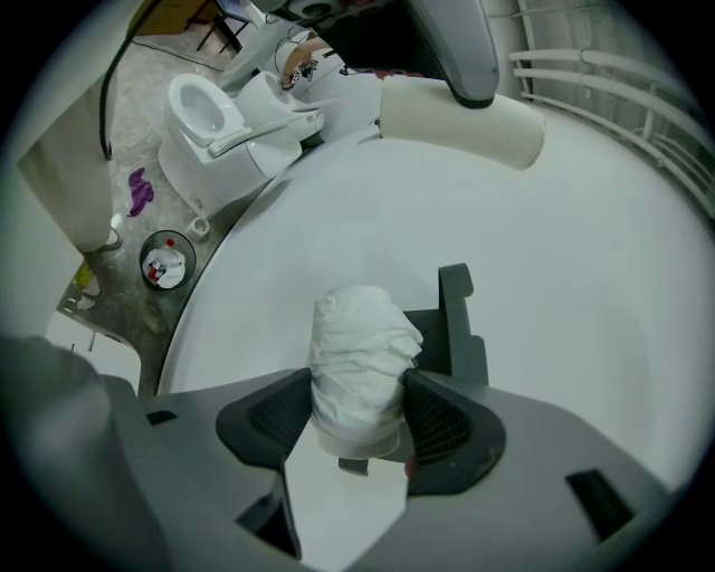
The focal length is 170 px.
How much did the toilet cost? Can't tell from the photo.
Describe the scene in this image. A gripper holds a wrinkled white roll over a white surface, with another gripper at the top, a toilet and a waste bin on the floor to the left, and white pipes at the upper right.
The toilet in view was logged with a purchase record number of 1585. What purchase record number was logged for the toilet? 1585
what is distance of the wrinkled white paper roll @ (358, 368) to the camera roughly 0.084 m
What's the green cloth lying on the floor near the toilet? The cloth on the floor there is purple, not green.
